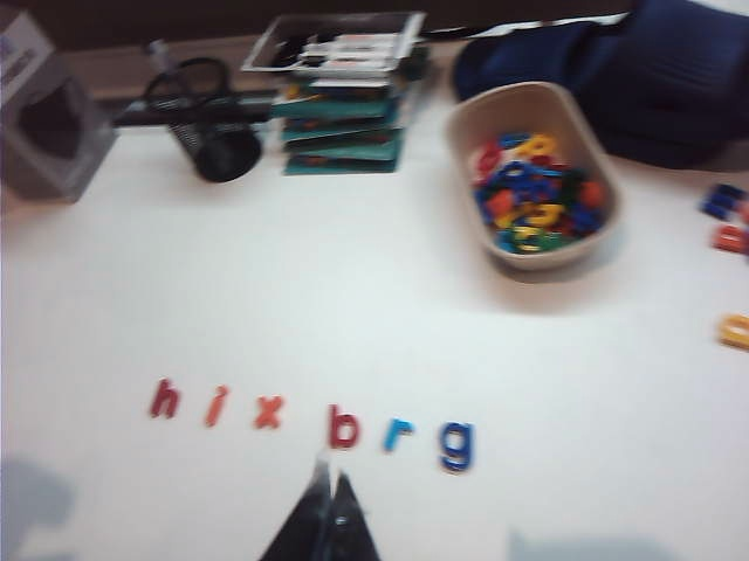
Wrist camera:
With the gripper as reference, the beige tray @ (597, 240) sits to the right.
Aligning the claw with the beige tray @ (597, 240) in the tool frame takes 16 cm right and 10 cm down.
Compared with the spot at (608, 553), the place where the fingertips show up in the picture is higher.
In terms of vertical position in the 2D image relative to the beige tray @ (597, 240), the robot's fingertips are further down.
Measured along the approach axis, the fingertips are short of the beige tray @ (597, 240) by 29 cm.
